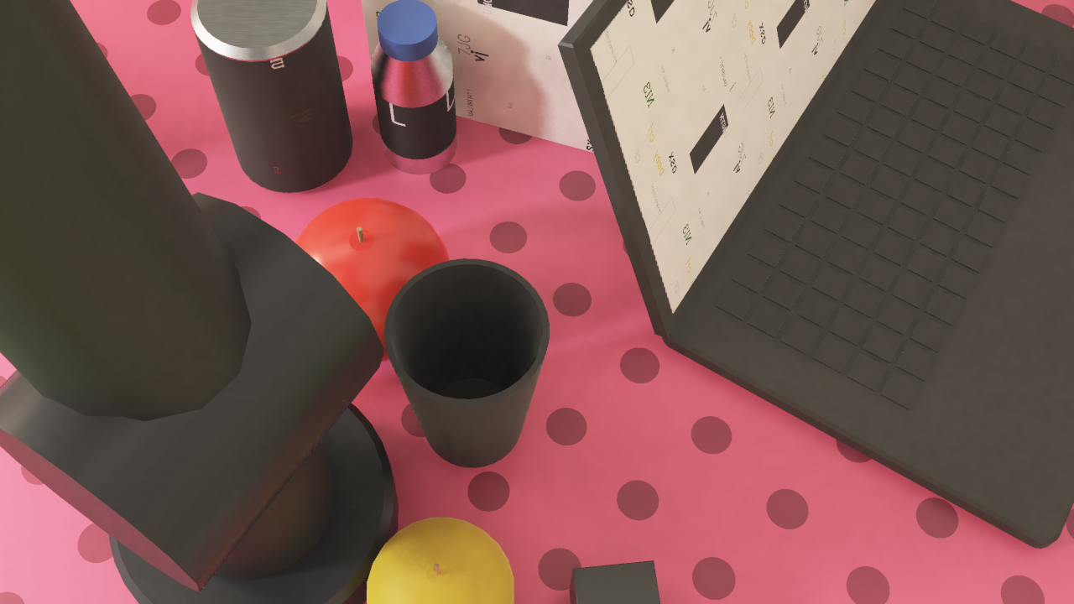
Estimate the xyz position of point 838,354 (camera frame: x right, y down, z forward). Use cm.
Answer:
(15.6, 2.7, 62.0)

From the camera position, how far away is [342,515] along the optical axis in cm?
55.0

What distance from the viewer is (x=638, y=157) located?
1.789 ft

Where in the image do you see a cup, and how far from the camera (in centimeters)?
[468, 356], 60.1 centimeters

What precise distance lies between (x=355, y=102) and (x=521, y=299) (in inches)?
8.89

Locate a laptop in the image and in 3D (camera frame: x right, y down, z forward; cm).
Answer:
(857, 221), at (17.7, -4.4, 65.9)

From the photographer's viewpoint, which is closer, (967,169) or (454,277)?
(454,277)

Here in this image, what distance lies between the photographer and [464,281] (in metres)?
0.549

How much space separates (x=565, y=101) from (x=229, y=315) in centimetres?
31.0

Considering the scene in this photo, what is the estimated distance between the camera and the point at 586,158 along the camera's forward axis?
27.23 inches

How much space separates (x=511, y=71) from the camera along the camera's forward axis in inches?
25.70

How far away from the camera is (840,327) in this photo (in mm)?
628

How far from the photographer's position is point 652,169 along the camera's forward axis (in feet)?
1.833

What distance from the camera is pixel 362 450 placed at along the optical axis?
1.856 feet

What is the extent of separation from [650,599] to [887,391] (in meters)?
0.173

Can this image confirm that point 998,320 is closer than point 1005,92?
Yes

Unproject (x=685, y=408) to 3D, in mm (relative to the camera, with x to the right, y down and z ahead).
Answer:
(77, 55, 618)

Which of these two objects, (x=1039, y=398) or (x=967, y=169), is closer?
(x=1039, y=398)

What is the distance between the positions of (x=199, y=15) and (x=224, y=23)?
1.3 centimetres
